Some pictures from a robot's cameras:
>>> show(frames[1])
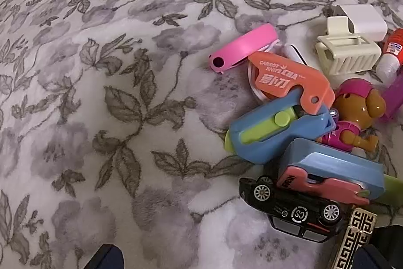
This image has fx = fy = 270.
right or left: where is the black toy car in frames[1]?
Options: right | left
right
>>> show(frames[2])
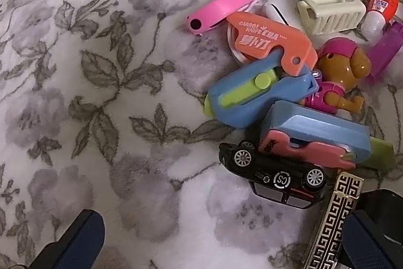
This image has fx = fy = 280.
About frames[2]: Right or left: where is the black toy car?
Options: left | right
right
